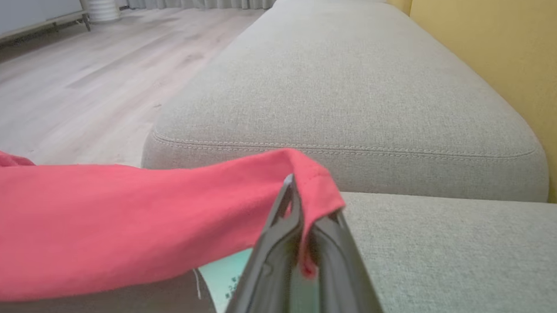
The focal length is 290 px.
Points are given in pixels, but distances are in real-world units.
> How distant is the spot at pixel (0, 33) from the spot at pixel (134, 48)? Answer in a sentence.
The estimated distance from the spot at pixel (0, 33) to the spot at pixel (134, 48) is 30.6 inches.
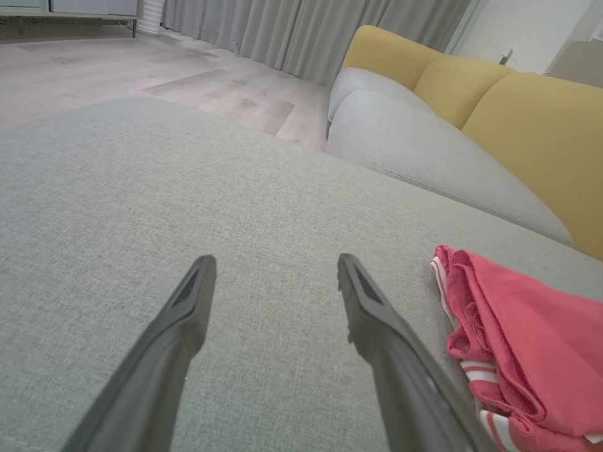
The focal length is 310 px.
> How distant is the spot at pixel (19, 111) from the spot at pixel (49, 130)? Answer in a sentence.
The estimated distance from the spot at pixel (19, 111) to the spot at pixel (49, 130) is 41.5 inches.
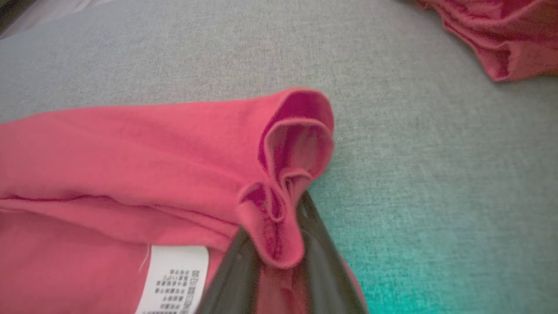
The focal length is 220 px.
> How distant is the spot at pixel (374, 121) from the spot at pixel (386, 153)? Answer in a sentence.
The estimated distance from the spot at pixel (374, 121) to the spot at pixel (386, 153) is 0.7 inches.
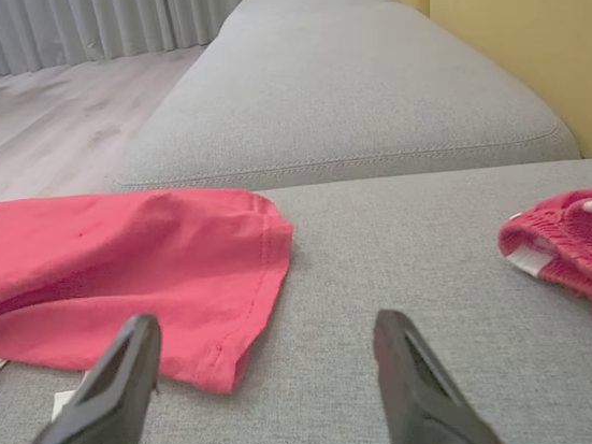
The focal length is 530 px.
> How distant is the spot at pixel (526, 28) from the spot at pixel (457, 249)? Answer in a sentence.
The estimated distance from the spot at pixel (526, 28) to the spot at pixel (457, 249) is 24.5 inches.
